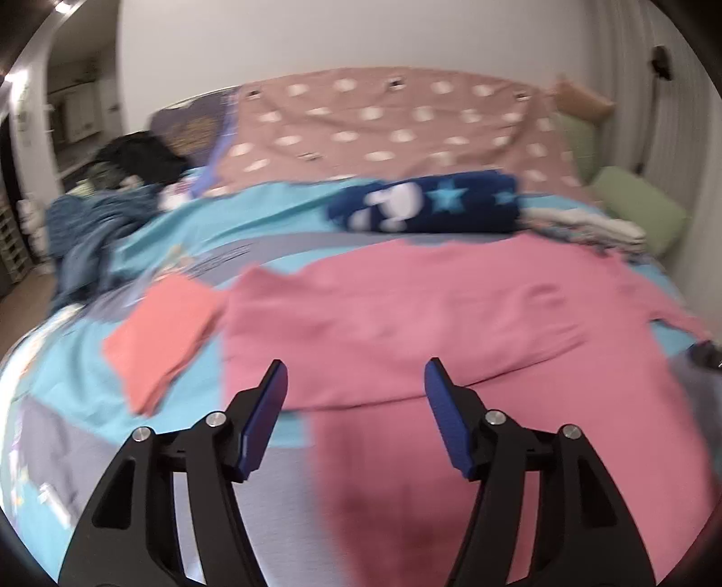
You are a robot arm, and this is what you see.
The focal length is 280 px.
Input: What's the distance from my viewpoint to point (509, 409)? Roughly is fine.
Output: ~17 cm
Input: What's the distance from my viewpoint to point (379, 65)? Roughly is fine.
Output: ~91 cm
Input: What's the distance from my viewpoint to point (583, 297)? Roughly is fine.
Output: ~25 cm
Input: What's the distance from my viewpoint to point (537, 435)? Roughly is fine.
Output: ~7 cm
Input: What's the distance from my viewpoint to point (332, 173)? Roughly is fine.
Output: ~70 cm
